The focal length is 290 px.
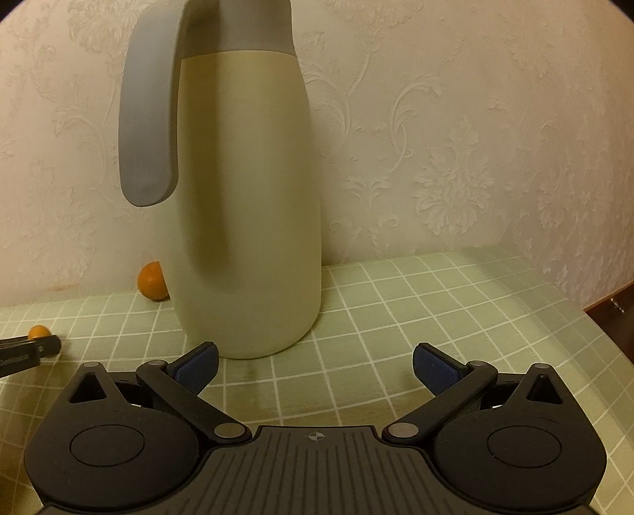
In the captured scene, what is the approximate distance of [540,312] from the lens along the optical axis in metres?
0.271

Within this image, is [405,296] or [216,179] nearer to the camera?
[216,179]

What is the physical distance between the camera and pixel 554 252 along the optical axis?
0.452 metres

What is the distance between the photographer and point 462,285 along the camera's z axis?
318mm

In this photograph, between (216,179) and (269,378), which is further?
(269,378)

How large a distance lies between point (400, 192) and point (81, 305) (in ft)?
1.351

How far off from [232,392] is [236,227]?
123mm

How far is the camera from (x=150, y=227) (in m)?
0.300

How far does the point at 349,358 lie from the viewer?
0.236 metres

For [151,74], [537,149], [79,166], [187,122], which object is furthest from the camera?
[537,149]

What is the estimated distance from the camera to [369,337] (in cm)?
25.5

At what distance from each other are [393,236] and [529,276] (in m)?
0.206

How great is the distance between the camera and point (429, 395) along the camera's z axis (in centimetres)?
20.1

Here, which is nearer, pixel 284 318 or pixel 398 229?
pixel 284 318

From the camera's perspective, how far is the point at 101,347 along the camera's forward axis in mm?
230

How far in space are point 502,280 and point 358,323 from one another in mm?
211

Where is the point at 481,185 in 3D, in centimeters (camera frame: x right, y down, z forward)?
(22.9, -12.1, 34.8)

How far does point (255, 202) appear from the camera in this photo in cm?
16.2

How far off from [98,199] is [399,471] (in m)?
0.364

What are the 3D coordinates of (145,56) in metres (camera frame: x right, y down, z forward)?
(-0.070, -0.091, 0.084)

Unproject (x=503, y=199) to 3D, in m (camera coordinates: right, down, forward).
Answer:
(0.279, -0.111, 0.365)

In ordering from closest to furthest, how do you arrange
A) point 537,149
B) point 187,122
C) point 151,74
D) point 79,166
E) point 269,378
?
point 151,74, point 187,122, point 269,378, point 79,166, point 537,149

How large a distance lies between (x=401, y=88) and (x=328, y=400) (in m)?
0.312
